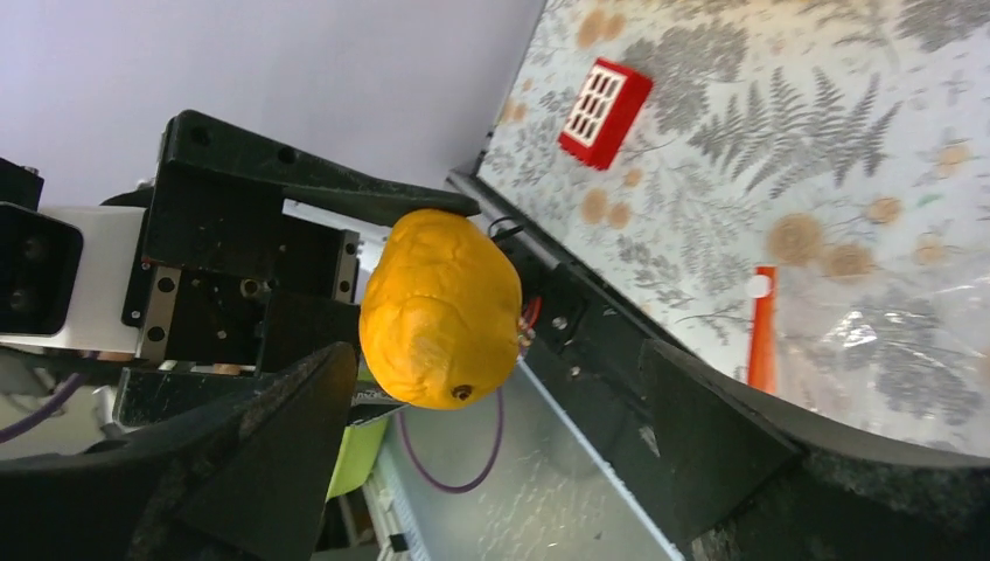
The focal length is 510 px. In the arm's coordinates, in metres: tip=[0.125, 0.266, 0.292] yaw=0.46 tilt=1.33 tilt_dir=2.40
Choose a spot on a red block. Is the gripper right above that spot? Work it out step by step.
Red block: pixel (613, 94)
Going straight down, the gripper lands at: (885, 384)
Offset right in the image: about -0.167 m
Offset up in the image: about 0.288 m
Image right, in the arm's axes = (cos(yaw), sin(yaw)) = (cos(0.46), sin(0.46)) = (0.896, 0.444)
Image up, in the arm's axes = (-sin(yaw), cos(yaw)) = (-0.444, 0.896)
Move = offset right * image right + offset up * image up = -0.167 * (0.896, 0.444) + 0.288 * (-0.444, 0.896) = (-0.278, 0.184) m
New position = tip + move = (0.125, 0.266) + (-0.278, 0.184) = (-0.153, 0.450) m
Length of the move = sqrt((-0.278)^2 + 0.184^2) = 0.333 m
Lined up (within 0.02 m)? 0.333 >= 0.02, so no
